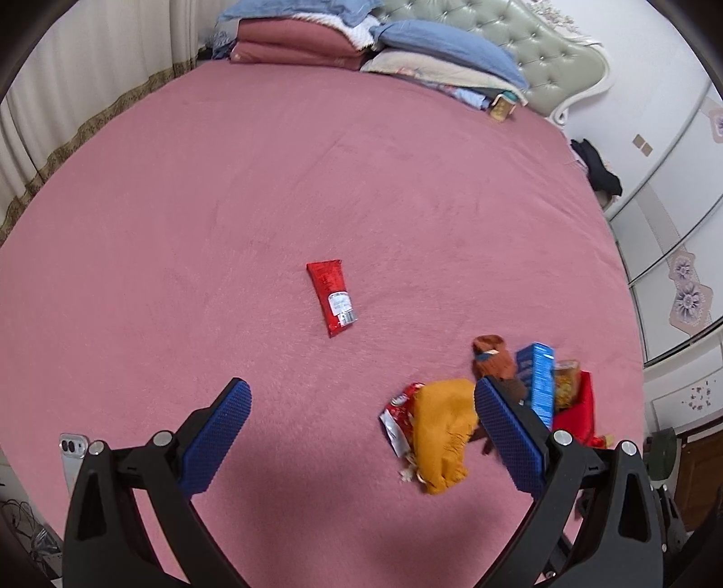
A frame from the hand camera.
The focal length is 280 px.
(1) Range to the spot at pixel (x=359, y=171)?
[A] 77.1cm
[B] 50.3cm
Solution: B
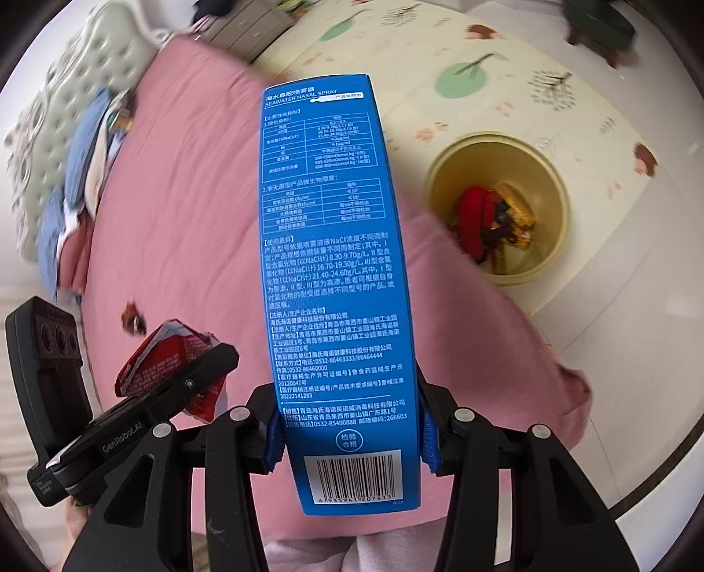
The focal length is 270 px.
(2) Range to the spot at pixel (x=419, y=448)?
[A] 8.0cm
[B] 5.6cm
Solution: A
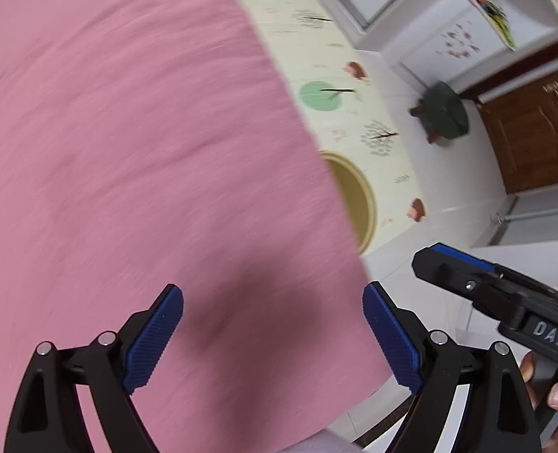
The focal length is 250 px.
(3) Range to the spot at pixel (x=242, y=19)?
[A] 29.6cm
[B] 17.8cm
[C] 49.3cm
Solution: A
